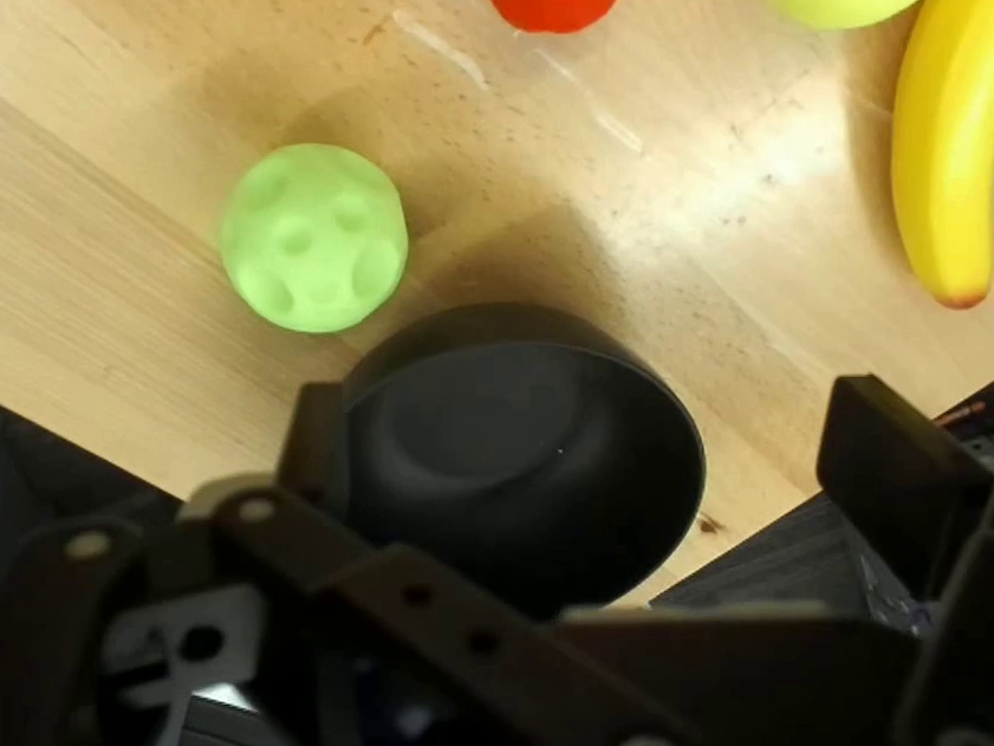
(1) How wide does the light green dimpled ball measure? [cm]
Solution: 6.3 centimetres
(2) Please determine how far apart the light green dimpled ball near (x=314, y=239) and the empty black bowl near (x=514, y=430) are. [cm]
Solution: 16.0 centimetres
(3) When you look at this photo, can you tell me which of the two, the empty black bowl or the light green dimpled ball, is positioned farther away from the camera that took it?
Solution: The empty black bowl
